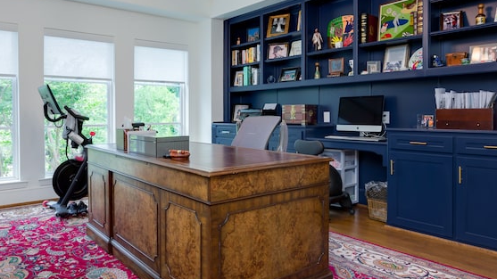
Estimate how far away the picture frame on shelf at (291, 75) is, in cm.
561.3
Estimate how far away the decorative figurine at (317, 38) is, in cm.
511.3
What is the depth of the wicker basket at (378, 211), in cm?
417.2
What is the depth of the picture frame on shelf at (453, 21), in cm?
378.7
